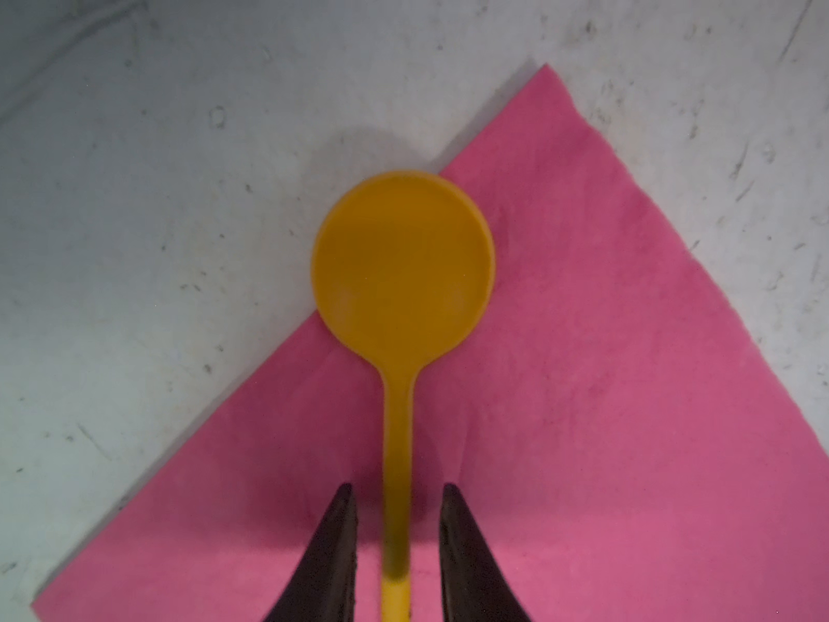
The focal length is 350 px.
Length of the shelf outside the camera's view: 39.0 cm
Q: For a straight-on approach to the spoon at pixel (403, 258), what lateral and vertical repositioning does the gripper need first?
A: right: 0.1 centimetres, then up: 6.1 centimetres
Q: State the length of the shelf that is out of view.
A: 39.0 cm
Q: With depth held fixed, what translation aligns the gripper with the napkin at pixel (613, 403)?
A: right: 6.0 centimetres, then up: 2.1 centimetres
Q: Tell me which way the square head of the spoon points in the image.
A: The spoon's head is round rather than square, and it points toward the top of the image.
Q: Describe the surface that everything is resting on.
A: It is a pale grey or whitish surface with scattered dark marks and scratches.
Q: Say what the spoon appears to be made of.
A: Probably plastic
